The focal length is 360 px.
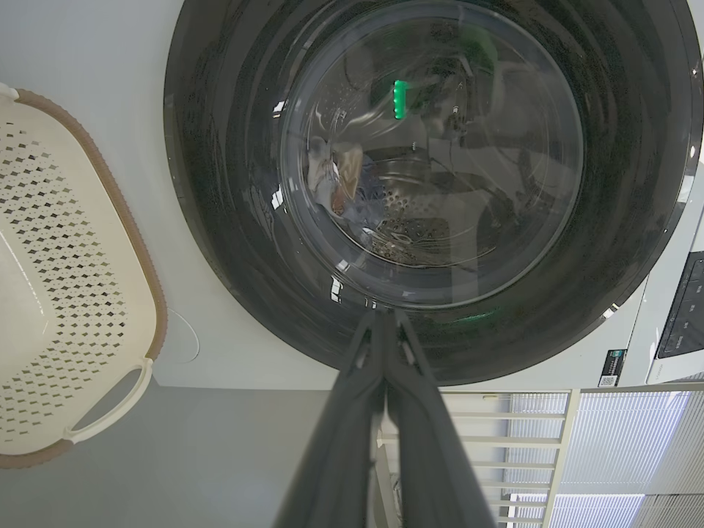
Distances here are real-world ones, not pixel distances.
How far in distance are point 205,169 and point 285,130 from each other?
0.084 metres

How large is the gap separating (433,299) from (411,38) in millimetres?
268

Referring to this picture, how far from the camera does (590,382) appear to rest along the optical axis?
410 mm

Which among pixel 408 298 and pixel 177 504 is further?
pixel 177 504

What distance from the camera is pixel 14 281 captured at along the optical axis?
0.425 metres

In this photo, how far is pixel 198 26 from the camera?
28.7 cm

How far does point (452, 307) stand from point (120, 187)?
392 mm

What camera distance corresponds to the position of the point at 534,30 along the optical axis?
0.263 metres

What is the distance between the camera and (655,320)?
0.361 m

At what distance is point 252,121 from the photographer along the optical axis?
0.332 m

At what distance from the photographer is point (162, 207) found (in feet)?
1.374

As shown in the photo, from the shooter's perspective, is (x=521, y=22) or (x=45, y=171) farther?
(x=45, y=171)

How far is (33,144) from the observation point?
0.364 metres

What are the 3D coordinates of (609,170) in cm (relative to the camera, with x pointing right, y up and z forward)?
(22.6, 8.2, 28.7)

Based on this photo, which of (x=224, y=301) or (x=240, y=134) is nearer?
(x=240, y=134)

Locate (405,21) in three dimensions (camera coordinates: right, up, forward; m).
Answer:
(0.044, 0.204, 0.290)

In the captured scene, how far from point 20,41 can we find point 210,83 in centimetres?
22.5
